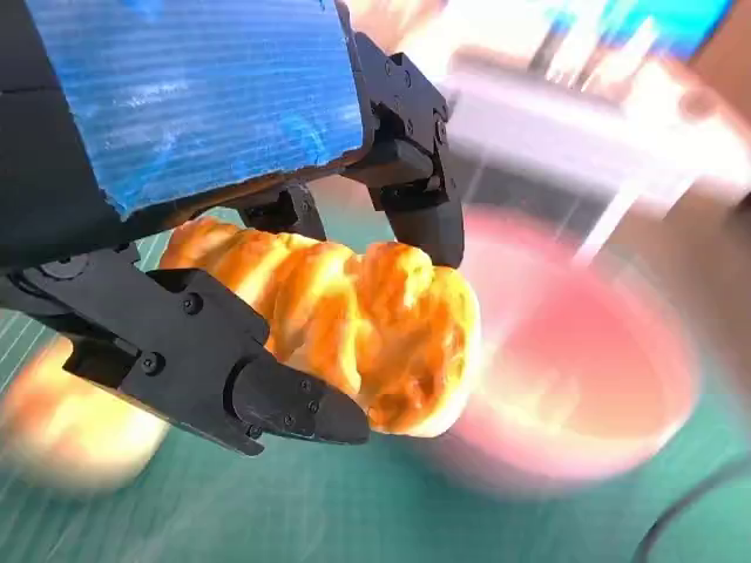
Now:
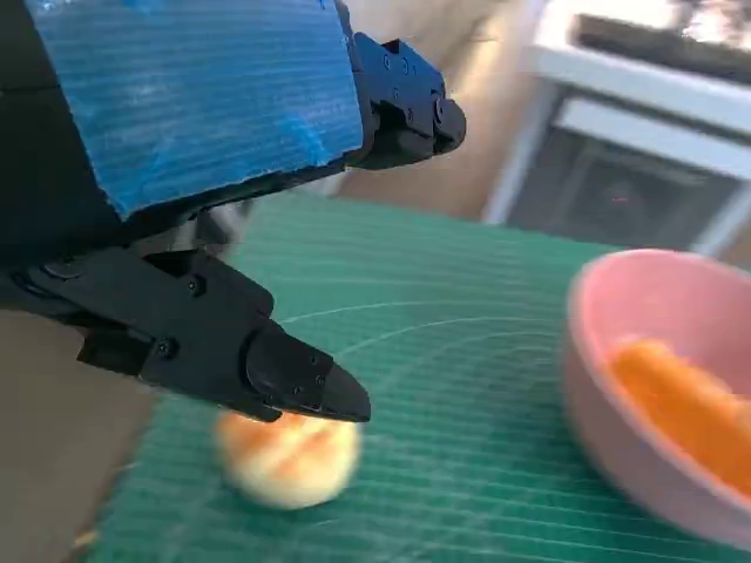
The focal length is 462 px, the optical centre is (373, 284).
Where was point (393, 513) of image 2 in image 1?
[202, 490]
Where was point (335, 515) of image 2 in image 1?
[135, 496]
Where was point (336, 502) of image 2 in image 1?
[139, 483]
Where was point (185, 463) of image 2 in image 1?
out of view
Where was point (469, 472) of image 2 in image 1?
[292, 448]
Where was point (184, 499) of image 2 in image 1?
out of view
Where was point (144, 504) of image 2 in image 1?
out of view
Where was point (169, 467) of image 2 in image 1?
out of view
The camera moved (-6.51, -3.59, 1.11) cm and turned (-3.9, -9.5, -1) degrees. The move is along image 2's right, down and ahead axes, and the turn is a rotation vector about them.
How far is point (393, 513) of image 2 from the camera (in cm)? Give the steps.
Match in image 1: (202, 490)
Lens distortion: small
Without the rotation = (202, 490) rotated by (3.9, 9.5, 1) degrees = (285, 443)
Shift in x = 285 - 393 = -108 px
Pixels from centre = 285 - 373 = -88 px
Depth = (focal length * move right - pixels from centre * move ahead) / shift = (462 * (-6.51) - (-88) * 1.11) / (-108) = (-3007.62 - (-97.68)) / (-108) = -2909.94 / (-108) = 26.9 cm
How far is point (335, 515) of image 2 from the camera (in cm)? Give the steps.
Match in image 1: (135, 496)
Lens distortion: small
Without the rotation = (135, 496) rotated by (3.9, 9.5, 1) degrees = (227, 443)
Shift in x = 227 - 335 = -108 px
Pixels from centre = 227 - 373 = -146 px
Depth = (focal length * move right - pixels from centre * move ahead) / shift = (462 * (-6.51) - (-146) * 1.11) / (-108) = (-3007.62 - (-162.06)) / (-108) = -2845.56 / (-108) = 26.3 cm
